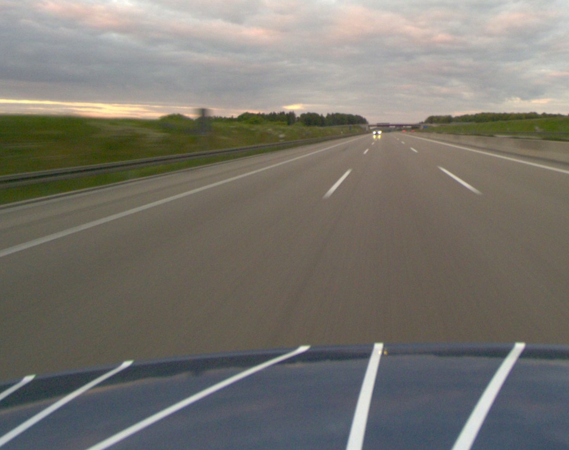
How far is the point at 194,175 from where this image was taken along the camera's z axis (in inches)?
730

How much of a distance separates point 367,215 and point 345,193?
9.73ft

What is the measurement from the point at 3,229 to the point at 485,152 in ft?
73.0

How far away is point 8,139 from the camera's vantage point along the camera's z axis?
1763cm

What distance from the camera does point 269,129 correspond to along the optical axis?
50102 mm

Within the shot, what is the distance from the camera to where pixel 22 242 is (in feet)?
27.0

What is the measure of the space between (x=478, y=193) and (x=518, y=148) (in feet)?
42.8

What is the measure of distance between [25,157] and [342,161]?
12.7 meters

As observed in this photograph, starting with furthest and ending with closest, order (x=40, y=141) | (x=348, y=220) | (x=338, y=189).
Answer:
(x=40, y=141) > (x=338, y=189) > (x=348, y=220)

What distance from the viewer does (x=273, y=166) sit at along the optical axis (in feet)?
67.4

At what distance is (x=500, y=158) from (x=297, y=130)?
44.7m

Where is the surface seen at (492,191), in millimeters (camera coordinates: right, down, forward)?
(5174, -716, 9687)

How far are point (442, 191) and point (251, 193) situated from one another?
5220 millimetres

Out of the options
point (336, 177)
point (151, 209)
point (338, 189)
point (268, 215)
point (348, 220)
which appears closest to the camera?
point (348, 220)

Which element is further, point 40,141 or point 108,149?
point 108,149

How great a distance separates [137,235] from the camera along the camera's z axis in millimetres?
8018

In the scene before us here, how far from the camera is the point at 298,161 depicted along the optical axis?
916 inches

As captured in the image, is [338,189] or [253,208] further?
[338,189]

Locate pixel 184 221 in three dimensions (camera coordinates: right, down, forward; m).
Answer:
(-1.81, -0.14, 8.95)

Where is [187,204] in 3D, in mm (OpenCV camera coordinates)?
(-2158, -537, 10864)

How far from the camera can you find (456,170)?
1476 centimetres

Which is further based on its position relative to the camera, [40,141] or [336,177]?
[40,141]

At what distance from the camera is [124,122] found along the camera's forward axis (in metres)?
25.9
